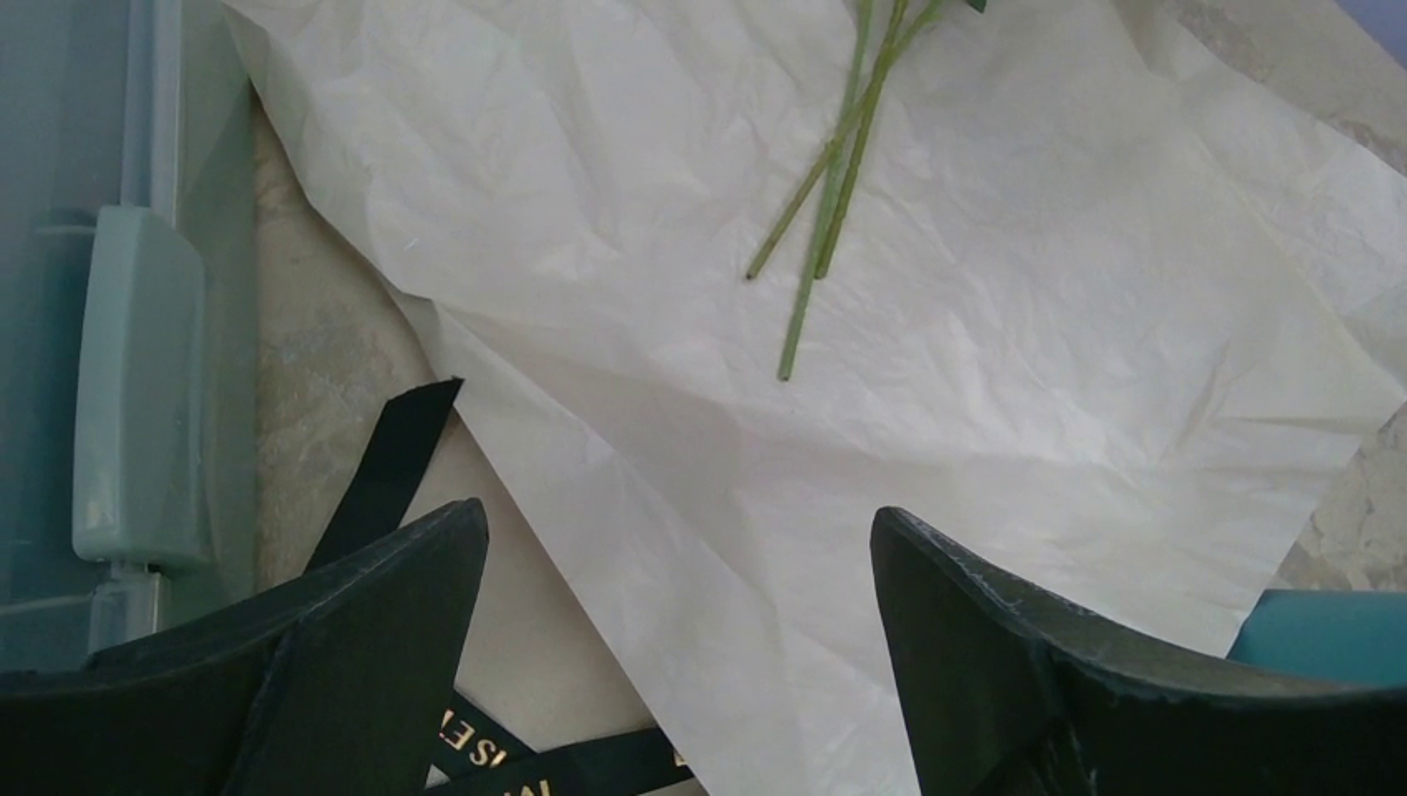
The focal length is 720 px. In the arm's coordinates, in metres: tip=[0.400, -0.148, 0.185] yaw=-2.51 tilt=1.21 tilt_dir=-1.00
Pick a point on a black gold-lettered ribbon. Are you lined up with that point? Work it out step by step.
Black gold-lettered ribbon: pixel (628, 763)
Spot straight below the gripper: (633, 587)
Gap right in the picture ≈ 0.004 m
Gap up in the picture ≈ -0.065 m
Picture right, in the arm's axes = (cos(yaw), sin(yaw)) = (cos(-2.51), sin(-2.51)) = (-0.807, -0.590)
Picture up, in the arm's axes = (-sin(yaw), cos(yaw)) = (0.590, -0.807)
Move = gap right * picture right + gap up * picture up = 0.004 * (-0.807, -0.590) + (-0.065) * (0.590, -0.807) = (-0.042, 0.050) m
Goal = tip + move = (0.400, -0.148) + (-0.042, 0.050) = (0.358, -0.098) m
Distance to move = sqrt((-0.042)^2 + 0.050^2) = 0.065 m
Lined up (within 0.02 m)? 0.065 >= 0.02, so no
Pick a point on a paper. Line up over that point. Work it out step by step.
Paper: pixel (1100, 365)
Spot straight below the gripper: (633, 587)
Gap right in the picture ≈ 0.255 m
Gap up in the picture ≈ 0.128 m
Picture right, in the arm's axes = (cos(yaw), sin(yaw)) = (cos(-2.51), sin(-2.51)) = (-0.807, -0.590)
Picture up, in the arm's axes = (-sin(yaw), cos(yaw)) = (0.590, -0.807)
Move = gap right * picture right + gap up * picture up = 0.255 * (-0.807, -0.590) + 0.128 * (0.590, -0.807) = (-0.130, -0.254) m
Goal = tip + move = (0.400, -0.148) + (-0.130, -0.254) = (0.270, -0.402) m
Distance to move = sqrt((-0.130)^2 + (-0.254)^2) = 0.285 m
Lined up before the move (within 0.02 m)? 0.285 >= 0.02, so no
